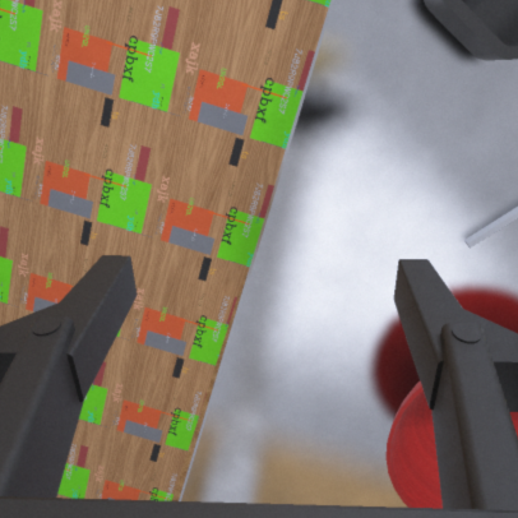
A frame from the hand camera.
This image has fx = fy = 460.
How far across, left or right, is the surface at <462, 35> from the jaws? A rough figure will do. right 11 centimeters
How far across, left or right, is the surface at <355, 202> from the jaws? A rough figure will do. right 5 centimeters
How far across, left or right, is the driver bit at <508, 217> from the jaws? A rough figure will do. right 15 centimeters
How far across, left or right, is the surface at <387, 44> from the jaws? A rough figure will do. right 7 centimeters
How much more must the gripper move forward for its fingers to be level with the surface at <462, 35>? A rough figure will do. 20 centimeters
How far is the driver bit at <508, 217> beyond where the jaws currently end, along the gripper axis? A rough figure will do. 19 centimeters
